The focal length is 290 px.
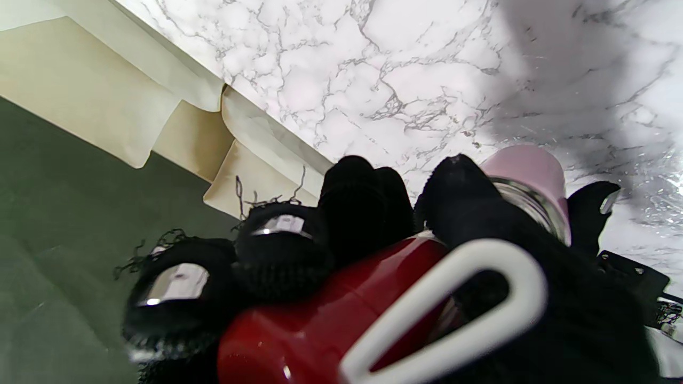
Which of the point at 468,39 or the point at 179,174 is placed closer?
the point at 468,39

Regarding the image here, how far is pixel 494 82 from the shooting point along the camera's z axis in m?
0.275

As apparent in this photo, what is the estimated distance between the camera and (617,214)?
1.298 feet

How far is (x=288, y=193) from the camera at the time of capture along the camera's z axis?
0.721 m

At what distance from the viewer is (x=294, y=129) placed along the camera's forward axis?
513 millimetres

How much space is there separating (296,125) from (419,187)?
0.254 meters

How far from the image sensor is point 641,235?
16.68 inches

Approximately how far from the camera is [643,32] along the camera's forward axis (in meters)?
0.193

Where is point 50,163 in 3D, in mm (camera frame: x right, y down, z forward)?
(-403, -46, 408)

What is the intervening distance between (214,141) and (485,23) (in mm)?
513

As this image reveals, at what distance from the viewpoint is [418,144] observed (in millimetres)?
420

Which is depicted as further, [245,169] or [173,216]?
[245,169]

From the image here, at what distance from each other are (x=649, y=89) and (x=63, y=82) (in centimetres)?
67.3

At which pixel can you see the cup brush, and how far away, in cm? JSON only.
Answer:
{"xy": [342, 319], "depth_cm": 7.7}

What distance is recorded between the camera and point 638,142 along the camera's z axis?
0.276 m

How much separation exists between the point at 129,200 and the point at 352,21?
45.2 cm

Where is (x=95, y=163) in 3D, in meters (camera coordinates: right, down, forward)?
(-0.370, -0.050, 0.447)

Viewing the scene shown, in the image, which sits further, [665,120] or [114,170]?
[114,170]
